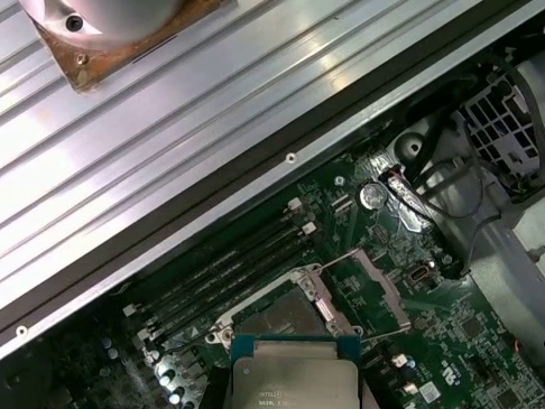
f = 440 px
distance from camera to pixel column 365, row 44? about 0.365 metres
So how far away from us is pixel column 119, row 87 in this picture? about 0.371 metres
I'd like the distance from the camera to pixel column 316, row 308. about 0.328 metres
How far from the camera would you say pixel column 453, row 66 is? about 0.199 metres
Estimate the camera's range to pixel column 165, row 325. about 0.331 metres
How much distance separates the camera from pixel column 74, row 192? about 0.362 metres
depth from camera for pixel column 195, row 107 about 0.368 metres
Could you tell me how far apart pixel column 165, row 325 and pixel column 316, row 308 really are? about 0.114 metres
